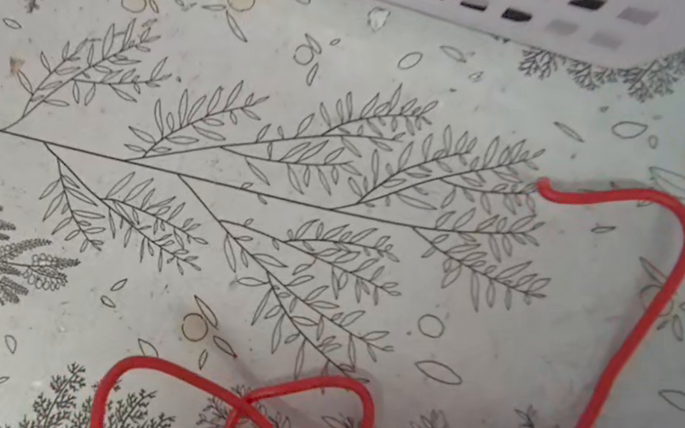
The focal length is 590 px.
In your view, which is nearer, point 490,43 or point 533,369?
point 533,369

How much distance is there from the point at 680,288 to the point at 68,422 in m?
0.162

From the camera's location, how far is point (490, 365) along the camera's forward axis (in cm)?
16.6

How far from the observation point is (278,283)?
164mm

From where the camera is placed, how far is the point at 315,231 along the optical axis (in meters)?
0.170

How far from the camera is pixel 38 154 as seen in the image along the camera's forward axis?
0.541 ft

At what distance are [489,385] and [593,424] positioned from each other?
0.077 ft

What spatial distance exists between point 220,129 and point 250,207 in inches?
0.97

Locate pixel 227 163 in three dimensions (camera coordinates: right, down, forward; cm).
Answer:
(-3.4, -1.4, 17.3)

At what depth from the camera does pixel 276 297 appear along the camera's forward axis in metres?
0.163

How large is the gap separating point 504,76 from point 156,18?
0.340ft

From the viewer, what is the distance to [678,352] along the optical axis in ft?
0.573

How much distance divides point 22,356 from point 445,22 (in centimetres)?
15.3

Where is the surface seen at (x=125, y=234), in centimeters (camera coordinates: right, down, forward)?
(-6.2, 0.5, 16.2)

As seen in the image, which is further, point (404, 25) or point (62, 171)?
point (404, 25)

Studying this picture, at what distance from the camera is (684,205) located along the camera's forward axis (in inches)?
7.38

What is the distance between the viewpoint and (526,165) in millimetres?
185

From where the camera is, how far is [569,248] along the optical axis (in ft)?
0.589

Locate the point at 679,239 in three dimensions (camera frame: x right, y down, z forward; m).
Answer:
(0.082, 0.008, 0.185)

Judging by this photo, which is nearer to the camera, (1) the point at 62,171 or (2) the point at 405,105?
(1) the point at 62,171

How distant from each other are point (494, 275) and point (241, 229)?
68 mm
